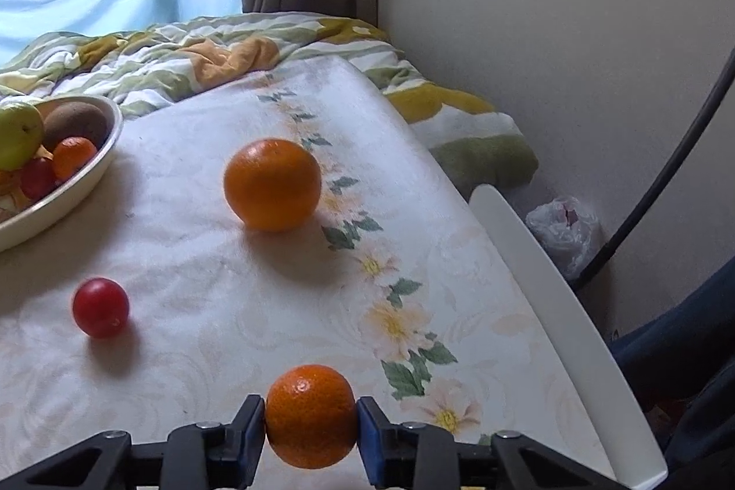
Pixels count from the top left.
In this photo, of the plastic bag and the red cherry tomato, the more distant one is the plastic bag.
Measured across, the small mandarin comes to 2.7 centimetres.
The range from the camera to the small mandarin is 12.0 centimetres.
